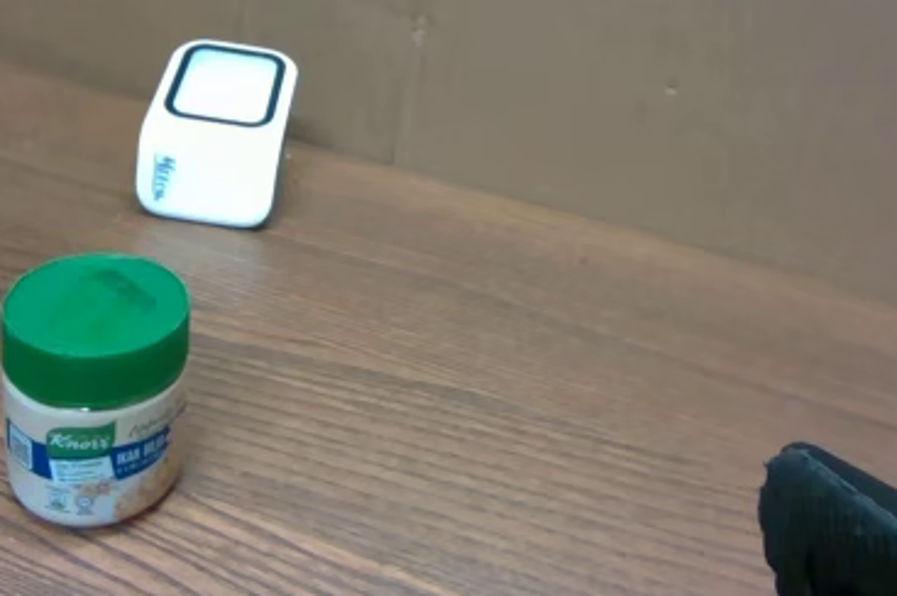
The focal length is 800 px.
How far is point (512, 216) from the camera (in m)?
0.61
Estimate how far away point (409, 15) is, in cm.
61.6
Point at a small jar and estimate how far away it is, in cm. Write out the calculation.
Location: (94, 326)
Opposite edges: (96, 255), (96, 523)
Span in pixels = 523 - 255 = 268 px
Actual span ≈ 9.8 cm
Distance from the camera = focal length · actual span / span in pixels = 800 · 9.8 / 268 = 29.3 cm
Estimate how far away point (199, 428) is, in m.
0.35
